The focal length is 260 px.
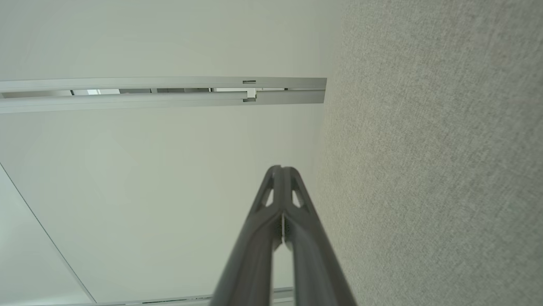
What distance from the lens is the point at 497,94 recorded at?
0.132 meters

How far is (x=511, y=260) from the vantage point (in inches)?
5.01

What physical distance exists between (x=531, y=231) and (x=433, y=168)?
0.233 feet

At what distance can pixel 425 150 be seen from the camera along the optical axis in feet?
0.625

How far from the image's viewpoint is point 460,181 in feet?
0.522

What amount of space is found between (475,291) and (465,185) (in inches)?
2.51

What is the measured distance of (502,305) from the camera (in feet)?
0.435

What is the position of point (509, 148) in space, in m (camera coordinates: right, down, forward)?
(0.121, -0.002, 0.126)

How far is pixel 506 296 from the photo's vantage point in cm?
13.0

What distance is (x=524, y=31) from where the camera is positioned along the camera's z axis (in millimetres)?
116

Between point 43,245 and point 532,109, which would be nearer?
point 532,109

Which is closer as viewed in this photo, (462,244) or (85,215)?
(462,244)

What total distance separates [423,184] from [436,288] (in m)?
0.076

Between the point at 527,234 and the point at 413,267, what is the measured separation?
0.108 meters

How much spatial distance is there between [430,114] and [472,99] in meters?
0.034

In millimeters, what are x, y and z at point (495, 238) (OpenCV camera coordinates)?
(122, 46, 136)

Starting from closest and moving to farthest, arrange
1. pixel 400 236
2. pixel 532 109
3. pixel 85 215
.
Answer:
pixel 532 109
pixel 400 236
pixel 85 215

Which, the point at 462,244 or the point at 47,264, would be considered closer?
the point at 462,244

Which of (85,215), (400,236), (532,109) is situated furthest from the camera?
(85,215)

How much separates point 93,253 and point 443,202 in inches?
32.01

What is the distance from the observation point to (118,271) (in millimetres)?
693

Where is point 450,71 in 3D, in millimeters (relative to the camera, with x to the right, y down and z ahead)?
(115, -52, 163)

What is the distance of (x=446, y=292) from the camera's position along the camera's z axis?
0.174 m
